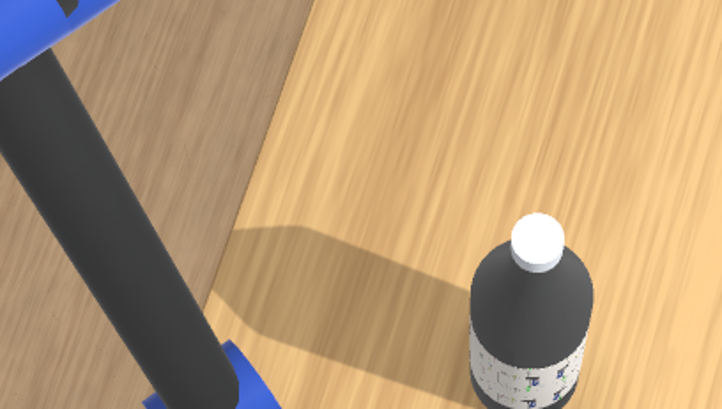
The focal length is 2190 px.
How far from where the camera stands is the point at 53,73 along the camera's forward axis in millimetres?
1031

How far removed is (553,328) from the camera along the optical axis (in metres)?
1.312

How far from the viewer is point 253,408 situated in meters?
1.311

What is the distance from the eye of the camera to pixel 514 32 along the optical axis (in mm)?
1597
